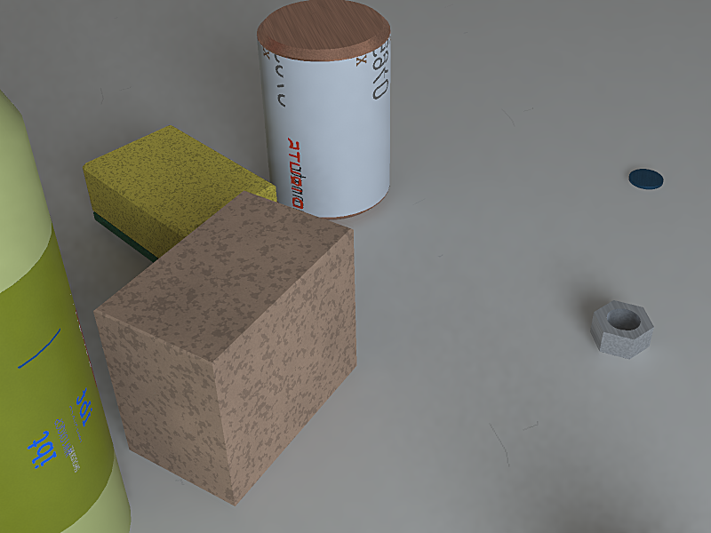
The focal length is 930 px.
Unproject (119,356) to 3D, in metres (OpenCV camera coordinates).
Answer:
(-0.095, 0.036, 0.376)

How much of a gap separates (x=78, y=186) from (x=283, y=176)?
140 mm

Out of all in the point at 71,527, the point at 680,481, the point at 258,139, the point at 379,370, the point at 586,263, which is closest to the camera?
the point at 71,527

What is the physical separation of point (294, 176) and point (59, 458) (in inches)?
10.02

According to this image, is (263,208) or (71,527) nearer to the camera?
(71,527)

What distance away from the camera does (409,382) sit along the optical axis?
45.0 centimetres

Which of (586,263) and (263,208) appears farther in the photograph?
(586,263)

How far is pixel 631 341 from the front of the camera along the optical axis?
452mm

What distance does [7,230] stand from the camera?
0.881 feet

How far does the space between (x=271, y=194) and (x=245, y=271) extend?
138 millimetres

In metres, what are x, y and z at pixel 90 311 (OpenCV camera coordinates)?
(-0.141, 0.024, 0.495)

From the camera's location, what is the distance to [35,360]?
0.970 ft

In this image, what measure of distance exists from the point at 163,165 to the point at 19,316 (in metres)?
0.260

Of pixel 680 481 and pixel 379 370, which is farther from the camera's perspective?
pixel 379 370

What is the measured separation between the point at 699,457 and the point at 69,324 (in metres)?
0.275

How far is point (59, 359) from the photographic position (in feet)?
1.006

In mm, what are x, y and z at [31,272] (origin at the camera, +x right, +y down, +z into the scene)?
(-98, 2, 283)

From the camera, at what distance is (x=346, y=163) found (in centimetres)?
52.8

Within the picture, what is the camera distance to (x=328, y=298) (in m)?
0.407

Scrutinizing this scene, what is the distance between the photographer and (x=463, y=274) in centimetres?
51.3

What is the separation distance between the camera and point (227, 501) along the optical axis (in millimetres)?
395

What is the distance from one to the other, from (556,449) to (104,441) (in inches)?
7.73

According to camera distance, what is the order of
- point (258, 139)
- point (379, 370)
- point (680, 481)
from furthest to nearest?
point (258, 139) > point (379, 370) > point (680, 481)
